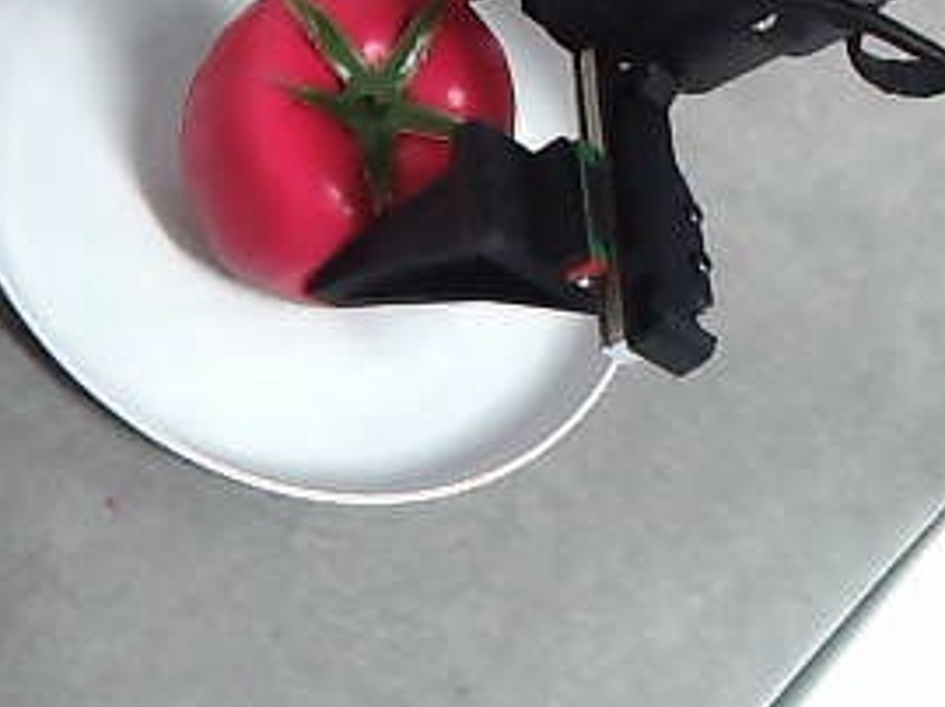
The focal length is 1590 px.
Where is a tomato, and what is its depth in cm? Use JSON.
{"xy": [330, 92], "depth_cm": 35.3}
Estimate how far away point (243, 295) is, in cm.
39.2
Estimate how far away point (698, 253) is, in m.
0.329
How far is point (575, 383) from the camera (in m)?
0.419
